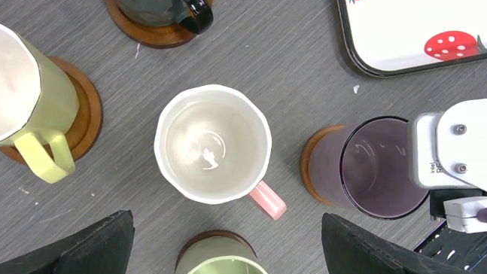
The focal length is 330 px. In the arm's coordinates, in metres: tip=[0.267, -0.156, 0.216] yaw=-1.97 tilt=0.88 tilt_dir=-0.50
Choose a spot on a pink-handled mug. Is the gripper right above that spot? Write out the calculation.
Pink-handled mug: pixel (214, 144)
Going straight down, the gripper lands at: (215, 205)
Gap right in the picture: about 0.006 m
Gap up in the picture: about 0.056 m
Picture right, in the arm's axes = (cos(yaw), sin(yaw)) = (cos(-1.97), sin(-1.97)) = (-0.389, -0.921)
Picture up, in the arm's axes = (-sin(yaw), cos(yaw)) = (0.921, -0.389)
Move = gap right * picture right + gap up * picture up = 0.006 * (-0.389, -0.921) + 0.056 * (0.921, -0.389) = (0.049, -0.027) m
Goal = tip + move = (0.267, -0.156) + (0.049, -0.027) = (0.316, -0.183) m
Distance to move = sqrt(0.049^2 + (-0.027)^2) = 0.056 m
Lined up (within 0.02 m)? 0.056 >= 0.02, so no
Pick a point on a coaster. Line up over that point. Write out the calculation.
Coaster: pixel (306, 166)
Going straight down, the gripper lands at: (215, 205)
Gap right in the picture: about 0.106 m
Gap up in the picture: about 0.033 m
Picture right, in the arm's axes = (cos(yaw), sin(yaw)) = (cos(-1.97), sin(-1.97)) = (-0.389, -0.921)
Picture up, in the arm's axes = (-sin(yaw), cos(yaw)) = (0.921, -0.389)
Move = gap right * picture right + gap up * picture up = 0.106 * (-0.389, -0.921) + 0.033 * (0.921, -0.389) = (-0.011, -0.110) m
Goal = tip + move = (0.267, -0.156) + (-0.011, -0.110) = (0.256, -0.266) m
Distance to move = sqrt((-0.011)^2 + (-0.110)^2) = 0.111 m
Lined up already (within 0.02 m)? 0.111 >= 0.02, so no
